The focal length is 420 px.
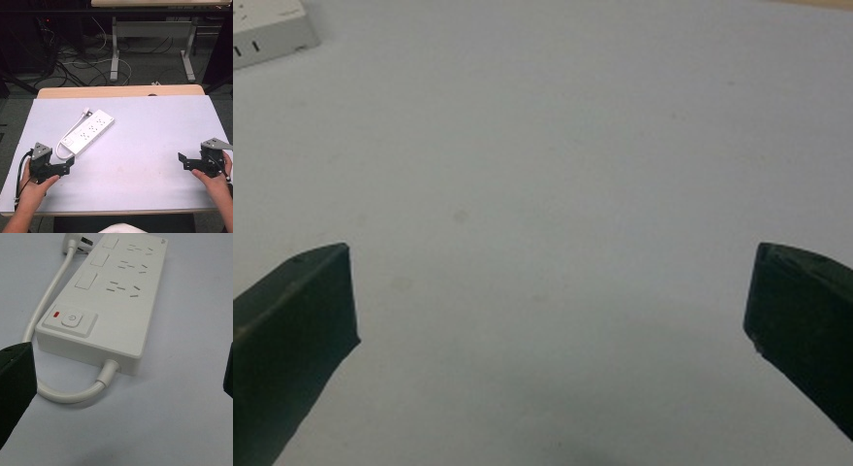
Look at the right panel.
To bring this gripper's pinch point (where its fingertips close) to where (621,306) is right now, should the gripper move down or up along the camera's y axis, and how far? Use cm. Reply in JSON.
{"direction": "down", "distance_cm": 2.2}

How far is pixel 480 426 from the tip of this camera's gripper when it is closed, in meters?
0.07

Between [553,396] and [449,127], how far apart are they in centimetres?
16.8

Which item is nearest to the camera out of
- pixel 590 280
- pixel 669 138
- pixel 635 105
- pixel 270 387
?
pixel 270 387

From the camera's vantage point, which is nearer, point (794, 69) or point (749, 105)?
point (749, 105)

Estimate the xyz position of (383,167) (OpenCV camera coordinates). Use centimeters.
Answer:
(-8.7, -3.5, 22.3)

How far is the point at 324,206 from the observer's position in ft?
0.67

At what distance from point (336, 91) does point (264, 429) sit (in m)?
0.27

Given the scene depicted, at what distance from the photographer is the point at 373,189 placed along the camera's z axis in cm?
21.2

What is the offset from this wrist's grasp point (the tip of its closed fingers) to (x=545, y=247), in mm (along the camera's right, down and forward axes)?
(1, 0, 73)

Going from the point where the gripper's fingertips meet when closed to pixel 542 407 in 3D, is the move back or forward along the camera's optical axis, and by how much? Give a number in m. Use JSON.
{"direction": "forward", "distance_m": 0.028}

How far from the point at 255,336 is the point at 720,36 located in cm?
34.1

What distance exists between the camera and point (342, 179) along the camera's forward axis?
0.22 meters

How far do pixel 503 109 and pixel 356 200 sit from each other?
0.344 ft

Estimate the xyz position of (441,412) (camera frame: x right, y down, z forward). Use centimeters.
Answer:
(-3.4, 6.0, 13.9)

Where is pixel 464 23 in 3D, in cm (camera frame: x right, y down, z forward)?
(-6.6, -17.4, 34.5)

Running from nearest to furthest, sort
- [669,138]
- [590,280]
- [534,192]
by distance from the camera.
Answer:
[590,280]
[534,192]
[669,138]

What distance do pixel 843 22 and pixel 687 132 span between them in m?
0.18

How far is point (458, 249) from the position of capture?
0.18m

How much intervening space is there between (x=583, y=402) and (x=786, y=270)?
0.08 meters

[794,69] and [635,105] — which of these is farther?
[794,69]

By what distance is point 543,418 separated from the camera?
0.14 meters

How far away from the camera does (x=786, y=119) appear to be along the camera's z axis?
243mm

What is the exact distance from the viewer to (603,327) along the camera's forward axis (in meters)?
0.16

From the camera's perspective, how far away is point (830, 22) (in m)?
0.32

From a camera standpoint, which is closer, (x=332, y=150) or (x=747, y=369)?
(x=747, y=369)

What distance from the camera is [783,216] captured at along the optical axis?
19.5cm
